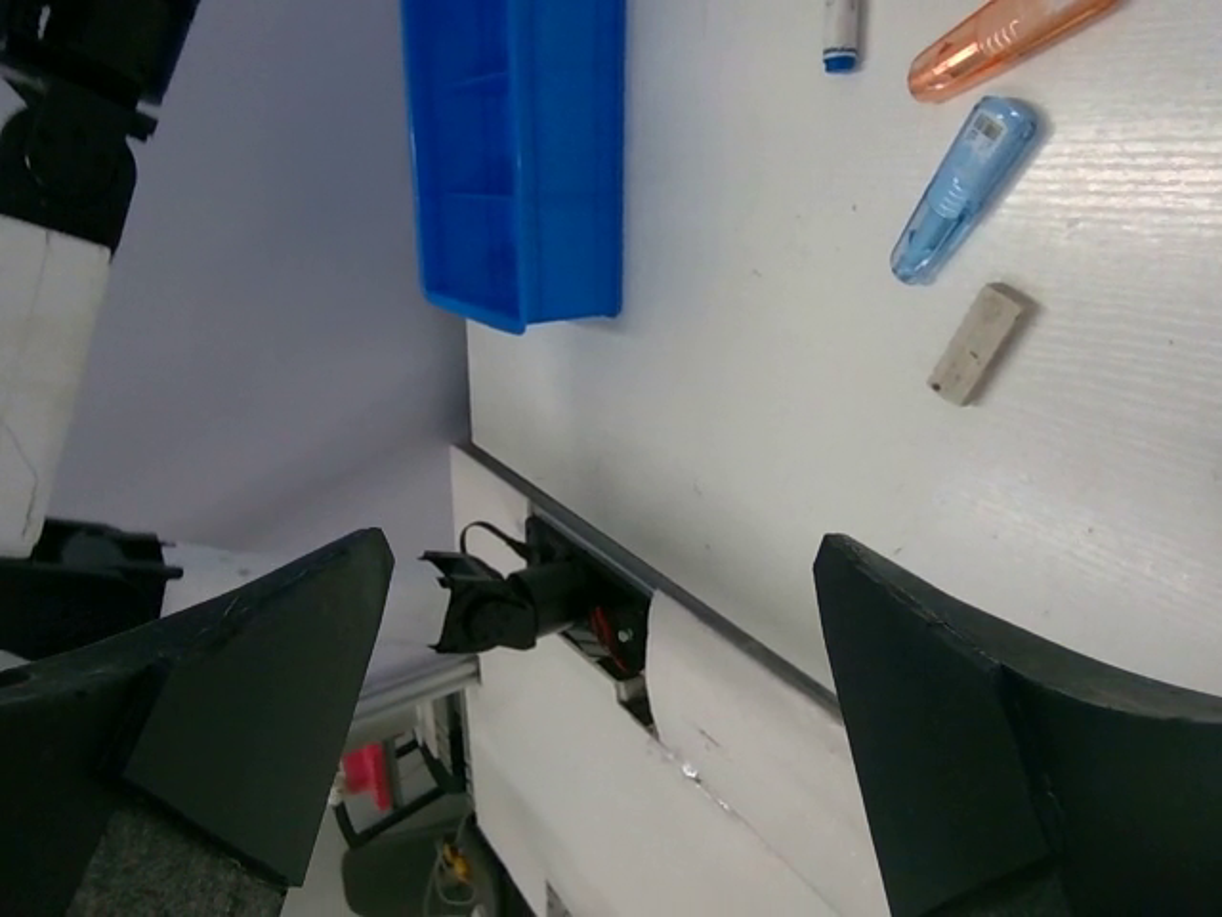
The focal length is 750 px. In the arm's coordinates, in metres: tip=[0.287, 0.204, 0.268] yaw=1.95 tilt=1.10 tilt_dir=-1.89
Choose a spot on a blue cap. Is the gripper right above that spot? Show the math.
Blue cap: at (837, 62)
Spot straight below the gripper: (1160, 411)
Gap right in the image ~ -0.155 m
Gap up in the image ~ 0.148 m
Image right, in the arm's axes = (cos(yaw), sin(yaw)) = (cos(1.95), sin(1.95)) = (-0.370, 0.929)
Image up, in the arm's axes = (-sin(yaw), cos(yaw)) = (-0.929, -0.370)
Move = gap right * image right + gap up * image up = -0.155 * (-0.370, 0.929) + 0.148 * (-0.929, -0.370) = (-0.080, -0.199) m
Target = tip + move = (0.287, 0.204) + (-0.080, -0.199) = (0.207, 0.005) m
Length of the move = sqrt((-0.080)**2 + (-0.199)**2) = 0.214 m
Lined up (within 0.02 m)? 0.214 >= 0.02, so no
